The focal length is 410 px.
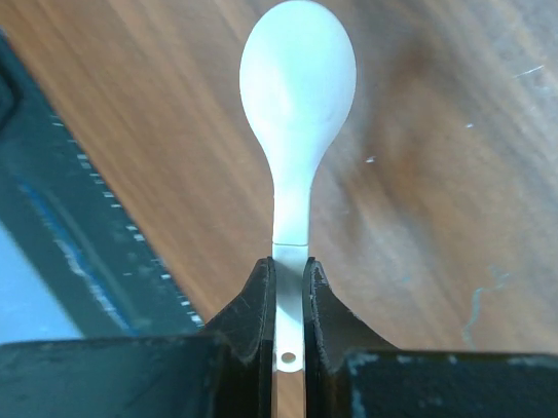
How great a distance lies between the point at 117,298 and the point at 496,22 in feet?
0.937

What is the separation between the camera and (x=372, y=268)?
215 millimetres

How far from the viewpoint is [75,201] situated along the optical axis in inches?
11.20

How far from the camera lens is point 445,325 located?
0.209m

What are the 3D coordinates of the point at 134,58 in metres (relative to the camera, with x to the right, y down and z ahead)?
(-0.083, -0.086, 0.235)

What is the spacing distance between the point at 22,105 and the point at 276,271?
0.789ft

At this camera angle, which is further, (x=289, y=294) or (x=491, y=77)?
(x=491, y=77)

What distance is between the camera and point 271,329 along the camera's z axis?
8.6 centimetres

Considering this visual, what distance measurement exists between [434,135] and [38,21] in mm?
243

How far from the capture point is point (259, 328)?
8.4 cm

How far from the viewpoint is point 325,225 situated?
0.219 m

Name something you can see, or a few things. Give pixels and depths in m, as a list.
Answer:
- small cream spoon [297,70]: 0.111 m

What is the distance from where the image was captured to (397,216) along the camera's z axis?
0.662ft

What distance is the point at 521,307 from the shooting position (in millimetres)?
191

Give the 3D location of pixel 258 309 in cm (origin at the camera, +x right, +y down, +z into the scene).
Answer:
(-0.5, 2.4, 9.5)

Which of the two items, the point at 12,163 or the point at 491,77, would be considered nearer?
the point at 491,77

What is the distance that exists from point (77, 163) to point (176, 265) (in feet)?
0.310

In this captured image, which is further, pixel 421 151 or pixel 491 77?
pixel 421 151
